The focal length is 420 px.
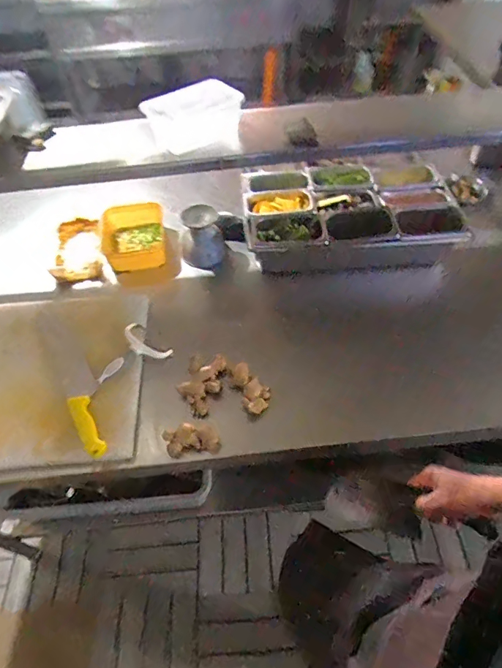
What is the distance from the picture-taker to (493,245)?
39.09 inches

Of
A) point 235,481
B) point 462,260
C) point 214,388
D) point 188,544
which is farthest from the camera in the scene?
point 188,544

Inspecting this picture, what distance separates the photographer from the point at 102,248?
42.12 inches

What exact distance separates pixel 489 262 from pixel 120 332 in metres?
0.877

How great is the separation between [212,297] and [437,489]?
2.340 feet

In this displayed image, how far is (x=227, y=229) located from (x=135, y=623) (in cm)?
119.9

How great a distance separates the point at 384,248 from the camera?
0.963 meters

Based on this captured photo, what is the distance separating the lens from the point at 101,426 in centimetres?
81.7

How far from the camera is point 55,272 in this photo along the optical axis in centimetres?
105.9

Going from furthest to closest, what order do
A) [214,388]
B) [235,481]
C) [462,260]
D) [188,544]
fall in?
[188,544]
[235,481]
[462,260]
[214,388]

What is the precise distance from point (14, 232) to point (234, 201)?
0.631 meters

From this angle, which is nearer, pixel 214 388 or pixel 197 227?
pixel 214 388

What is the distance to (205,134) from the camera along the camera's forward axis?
0.840m

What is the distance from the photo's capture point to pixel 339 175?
1.114 m

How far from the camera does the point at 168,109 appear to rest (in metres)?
0.798

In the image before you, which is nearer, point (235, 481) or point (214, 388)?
point (214, 388)

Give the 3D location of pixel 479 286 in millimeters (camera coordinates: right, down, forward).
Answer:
(549, -115, 1012)

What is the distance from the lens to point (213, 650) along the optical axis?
1231 mm

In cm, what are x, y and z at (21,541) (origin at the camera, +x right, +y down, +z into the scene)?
(-73.3, 66.5, 134.6)

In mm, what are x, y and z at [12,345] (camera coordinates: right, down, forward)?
(-515, 24, 909)

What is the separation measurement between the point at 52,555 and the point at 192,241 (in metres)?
1.134

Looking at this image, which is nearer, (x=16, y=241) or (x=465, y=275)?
(x=465, y=275)

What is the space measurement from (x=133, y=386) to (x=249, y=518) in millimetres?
703
